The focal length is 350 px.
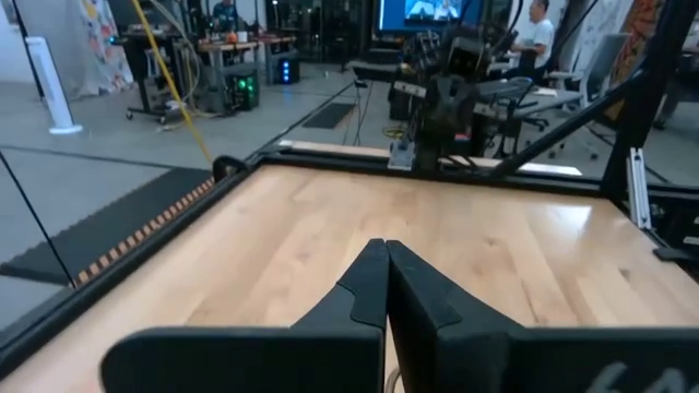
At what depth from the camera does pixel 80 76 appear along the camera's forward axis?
478.6 centimetres

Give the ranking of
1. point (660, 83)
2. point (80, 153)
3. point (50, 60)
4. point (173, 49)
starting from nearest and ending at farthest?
point (660, 83) → point (80, 153) → point (50, 60) → point (173, 49)

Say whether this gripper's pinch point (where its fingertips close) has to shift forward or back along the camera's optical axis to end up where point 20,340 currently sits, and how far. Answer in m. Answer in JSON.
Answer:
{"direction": "forward", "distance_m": 0.218}

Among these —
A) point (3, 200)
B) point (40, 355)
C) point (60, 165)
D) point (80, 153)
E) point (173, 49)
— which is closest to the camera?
point (40, 355)

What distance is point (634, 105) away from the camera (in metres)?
0.62

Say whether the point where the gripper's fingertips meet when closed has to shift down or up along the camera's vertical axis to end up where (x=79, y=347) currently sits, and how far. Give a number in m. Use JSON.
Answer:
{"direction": "down", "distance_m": 0.125}

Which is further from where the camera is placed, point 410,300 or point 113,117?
point 113,117

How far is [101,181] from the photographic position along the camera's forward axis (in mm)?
2661

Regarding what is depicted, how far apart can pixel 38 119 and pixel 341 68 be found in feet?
13.49

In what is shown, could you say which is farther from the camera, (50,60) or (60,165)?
(50,60)

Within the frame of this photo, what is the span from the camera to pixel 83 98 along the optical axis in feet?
16.45

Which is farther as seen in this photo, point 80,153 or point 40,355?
point 80,153

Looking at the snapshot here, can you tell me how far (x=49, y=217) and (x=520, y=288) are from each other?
8.860 feet

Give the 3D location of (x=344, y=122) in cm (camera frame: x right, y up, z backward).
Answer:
(-9.6, 94.9, -435.2)

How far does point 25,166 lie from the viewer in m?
2.87

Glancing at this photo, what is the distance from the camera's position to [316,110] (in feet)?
15.84

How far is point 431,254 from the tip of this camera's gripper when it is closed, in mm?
411

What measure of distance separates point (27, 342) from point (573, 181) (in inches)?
34.61

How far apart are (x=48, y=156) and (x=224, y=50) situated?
2.45 m

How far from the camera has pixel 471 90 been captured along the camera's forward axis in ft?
1.60

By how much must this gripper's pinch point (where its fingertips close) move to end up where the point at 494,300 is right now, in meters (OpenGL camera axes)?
(0.160, -0.102, -0.313)

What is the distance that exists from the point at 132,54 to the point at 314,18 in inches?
107.91

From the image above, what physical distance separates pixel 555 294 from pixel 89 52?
244.94 inches

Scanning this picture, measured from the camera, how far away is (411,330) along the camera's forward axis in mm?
76

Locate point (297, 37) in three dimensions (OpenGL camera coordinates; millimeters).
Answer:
(-854, 2534, -5497)

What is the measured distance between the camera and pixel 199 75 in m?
4.49

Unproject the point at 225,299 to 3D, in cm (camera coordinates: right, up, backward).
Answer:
(-14.7, -11.6, -41.0)
